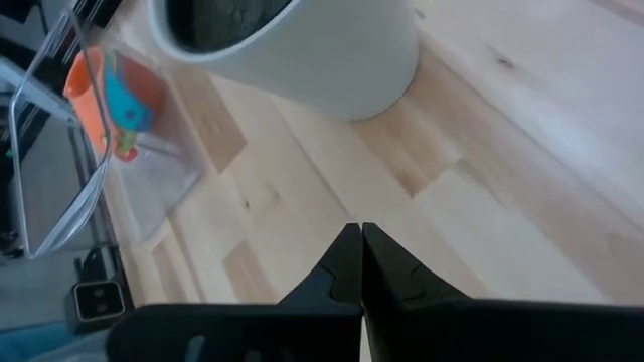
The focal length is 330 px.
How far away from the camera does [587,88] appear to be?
18.3 centimetres

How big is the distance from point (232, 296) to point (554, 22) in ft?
1.032

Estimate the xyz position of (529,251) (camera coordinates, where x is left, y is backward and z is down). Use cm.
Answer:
(-11.5, -18.4, 3.9)

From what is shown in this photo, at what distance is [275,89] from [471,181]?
133mm

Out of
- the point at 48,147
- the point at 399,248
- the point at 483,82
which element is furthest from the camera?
the point at 48,147

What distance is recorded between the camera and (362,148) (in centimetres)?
25.1

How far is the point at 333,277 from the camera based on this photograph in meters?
0.069

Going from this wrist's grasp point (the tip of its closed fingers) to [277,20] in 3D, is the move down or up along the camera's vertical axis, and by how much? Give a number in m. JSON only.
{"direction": "up", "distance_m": 0.081}

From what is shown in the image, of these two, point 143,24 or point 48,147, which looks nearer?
point 143,24

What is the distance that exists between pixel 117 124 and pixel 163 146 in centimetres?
6.8

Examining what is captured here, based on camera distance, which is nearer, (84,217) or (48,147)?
(84,217)

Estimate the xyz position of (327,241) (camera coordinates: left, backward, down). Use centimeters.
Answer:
(-0.1, -25.3, 4.6)

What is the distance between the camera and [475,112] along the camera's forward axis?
21.3cm

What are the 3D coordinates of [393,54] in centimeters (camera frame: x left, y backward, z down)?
(-4.1, -19.7, -7.7)

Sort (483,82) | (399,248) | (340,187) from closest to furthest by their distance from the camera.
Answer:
1. (399,248)
2. (483,82)
3. (340,187)

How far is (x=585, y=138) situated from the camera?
0.590ft

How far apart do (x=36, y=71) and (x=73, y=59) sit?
0.057 meters

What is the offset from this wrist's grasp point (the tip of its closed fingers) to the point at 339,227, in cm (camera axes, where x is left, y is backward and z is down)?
(0.0, -14.0, 1.6)

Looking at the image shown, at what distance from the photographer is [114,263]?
1.296ft

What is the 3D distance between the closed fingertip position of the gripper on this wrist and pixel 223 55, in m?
0.095

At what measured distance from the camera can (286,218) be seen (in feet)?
0.910

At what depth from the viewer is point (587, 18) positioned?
7.47 inches

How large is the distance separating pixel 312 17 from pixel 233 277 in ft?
0.781

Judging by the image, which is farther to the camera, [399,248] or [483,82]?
[483,82]

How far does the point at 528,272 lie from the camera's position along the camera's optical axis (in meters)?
0.183

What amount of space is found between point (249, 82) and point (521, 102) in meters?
0.163

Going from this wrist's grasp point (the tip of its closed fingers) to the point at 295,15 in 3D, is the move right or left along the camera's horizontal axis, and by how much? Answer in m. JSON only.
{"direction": "left", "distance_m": 0.023}
